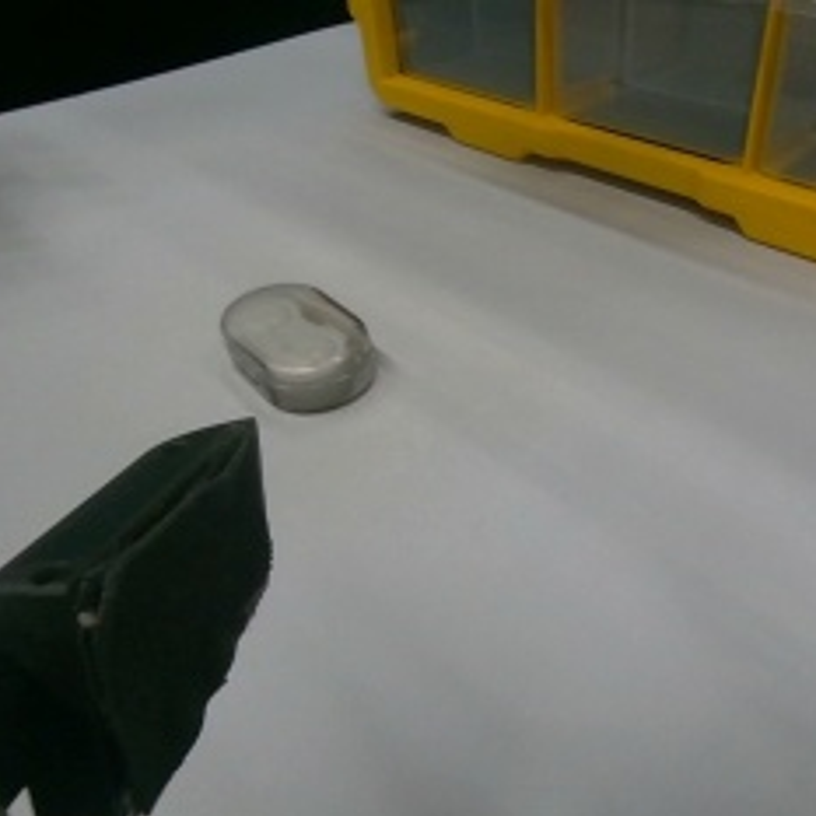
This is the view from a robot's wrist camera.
> Before I do anything, I need to know how wide the oval case seen at (299, 348) is.
1: 0.03 metres
2: 0.01 metres
3: 0.02 metres
4: 0.04 metres
4: 0.04 metres
> The oval case seen at (299, 348) — depth?
1: 0.12 metres
2: 0.26 metres
2: 0.26 metres
